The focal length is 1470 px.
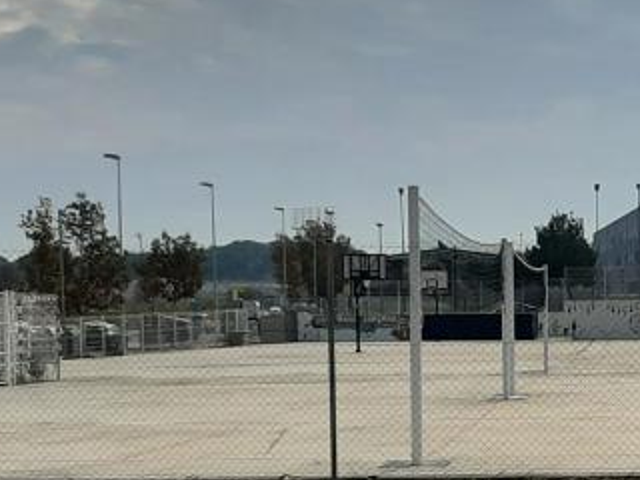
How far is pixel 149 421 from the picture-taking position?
22706 millimetres

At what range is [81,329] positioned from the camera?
55401mm

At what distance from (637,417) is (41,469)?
904 cm

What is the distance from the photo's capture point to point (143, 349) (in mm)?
60822

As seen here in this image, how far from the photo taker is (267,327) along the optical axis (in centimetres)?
7669

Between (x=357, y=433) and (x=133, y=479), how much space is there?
5.72m

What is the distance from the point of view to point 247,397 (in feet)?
93.7

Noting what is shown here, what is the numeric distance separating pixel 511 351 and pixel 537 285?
39996 mm

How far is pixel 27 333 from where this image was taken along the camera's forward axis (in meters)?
37.7

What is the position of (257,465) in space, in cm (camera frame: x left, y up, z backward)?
(65, -236, -1556)

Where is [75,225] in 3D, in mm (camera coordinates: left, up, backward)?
(11681, 645, -74161)

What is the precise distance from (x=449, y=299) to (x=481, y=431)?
5346 cm

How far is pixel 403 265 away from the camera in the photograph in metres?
62.8

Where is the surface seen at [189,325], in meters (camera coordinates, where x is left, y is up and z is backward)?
(5.61, -3.74, -65.60)

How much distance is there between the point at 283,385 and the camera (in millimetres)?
33006

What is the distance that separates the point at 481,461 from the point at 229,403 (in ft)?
39.6

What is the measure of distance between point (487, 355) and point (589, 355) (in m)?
3.47

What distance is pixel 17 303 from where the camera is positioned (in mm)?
39247
